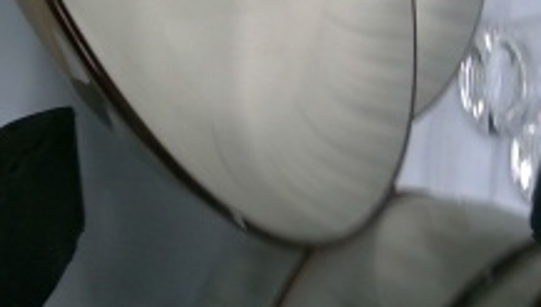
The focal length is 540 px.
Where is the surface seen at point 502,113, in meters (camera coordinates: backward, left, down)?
(-0.313, -0.133, -0.023)

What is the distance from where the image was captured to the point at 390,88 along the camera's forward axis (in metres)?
0.19

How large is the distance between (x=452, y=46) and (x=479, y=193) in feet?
0.37

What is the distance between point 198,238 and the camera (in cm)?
19.4

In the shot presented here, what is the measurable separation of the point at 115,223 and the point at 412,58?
11.7 cm

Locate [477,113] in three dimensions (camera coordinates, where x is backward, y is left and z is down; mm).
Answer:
(-303, -115, -23)

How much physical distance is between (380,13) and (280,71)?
4.6 cm

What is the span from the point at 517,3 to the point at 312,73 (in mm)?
208

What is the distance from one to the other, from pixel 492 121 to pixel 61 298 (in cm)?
24.5

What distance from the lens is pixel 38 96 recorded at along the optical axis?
15.7 centimetres

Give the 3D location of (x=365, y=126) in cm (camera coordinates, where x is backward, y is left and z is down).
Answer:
(-18.7, -3.2, -1.0)

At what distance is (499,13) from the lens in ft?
1.05

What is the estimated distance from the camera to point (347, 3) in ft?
0.67

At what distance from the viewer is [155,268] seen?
0.18m

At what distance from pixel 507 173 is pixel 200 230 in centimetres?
21.5

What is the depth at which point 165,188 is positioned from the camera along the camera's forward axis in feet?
0.61

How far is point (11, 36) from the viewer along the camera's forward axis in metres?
0.15

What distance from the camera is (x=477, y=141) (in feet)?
1.01
